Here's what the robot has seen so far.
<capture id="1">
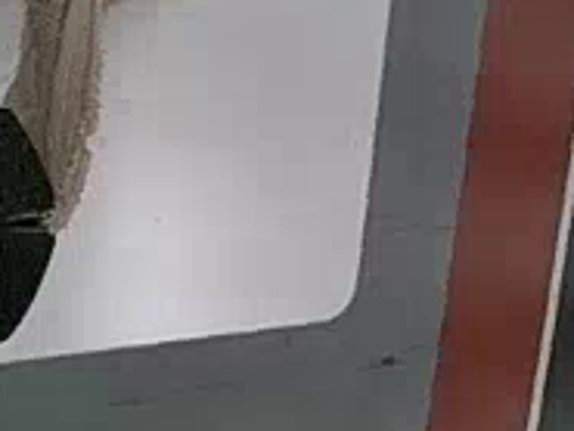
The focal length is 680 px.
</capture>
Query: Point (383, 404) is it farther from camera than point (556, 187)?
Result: Nope.
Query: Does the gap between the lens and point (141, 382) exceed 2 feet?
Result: Yep.
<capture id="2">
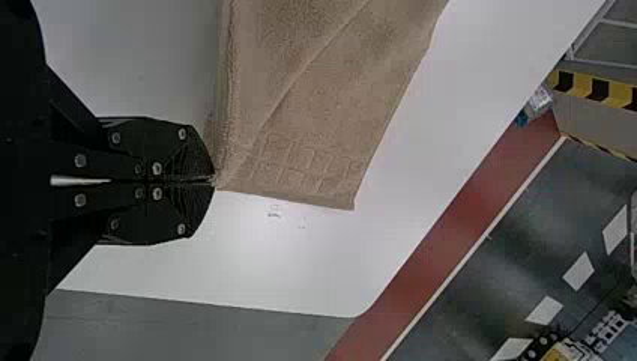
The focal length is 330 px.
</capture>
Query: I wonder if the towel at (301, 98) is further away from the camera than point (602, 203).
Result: Nope.
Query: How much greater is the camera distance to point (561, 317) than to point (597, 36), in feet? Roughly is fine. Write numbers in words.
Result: Seventeen feet.
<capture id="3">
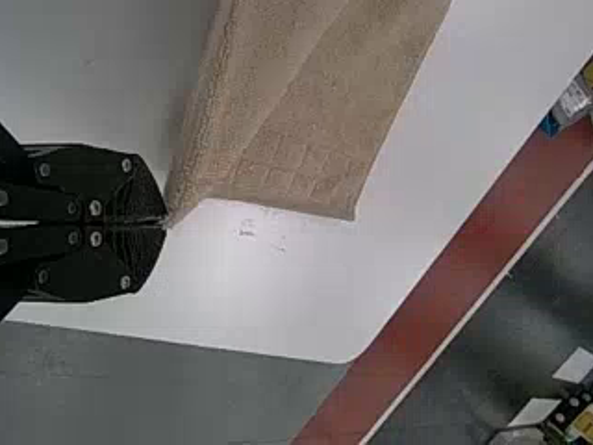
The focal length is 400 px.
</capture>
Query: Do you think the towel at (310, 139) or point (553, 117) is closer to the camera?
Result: The towel at (310, 139).
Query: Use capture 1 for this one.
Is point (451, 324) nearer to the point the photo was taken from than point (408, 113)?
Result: Nope.
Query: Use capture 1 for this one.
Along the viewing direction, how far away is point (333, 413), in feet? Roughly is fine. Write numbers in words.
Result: Six feet.
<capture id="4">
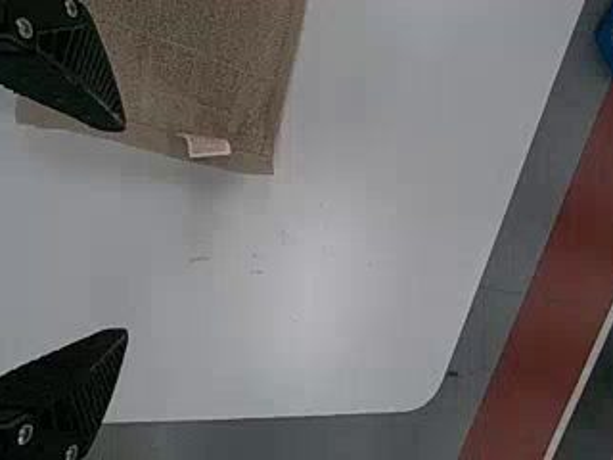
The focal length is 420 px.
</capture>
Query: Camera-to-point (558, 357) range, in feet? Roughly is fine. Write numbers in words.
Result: Eight feet.
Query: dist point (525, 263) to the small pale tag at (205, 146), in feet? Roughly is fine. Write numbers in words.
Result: Six feet.
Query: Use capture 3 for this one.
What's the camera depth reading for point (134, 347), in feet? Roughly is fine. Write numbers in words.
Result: Five feet.
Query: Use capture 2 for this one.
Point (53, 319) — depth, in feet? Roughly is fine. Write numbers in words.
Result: Four feet.
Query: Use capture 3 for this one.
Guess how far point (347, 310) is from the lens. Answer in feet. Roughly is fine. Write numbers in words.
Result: Two feet.
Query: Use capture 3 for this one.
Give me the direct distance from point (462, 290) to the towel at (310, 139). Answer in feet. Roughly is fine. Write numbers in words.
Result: Eight feet.
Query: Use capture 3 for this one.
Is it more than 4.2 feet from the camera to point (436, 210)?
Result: Nope.
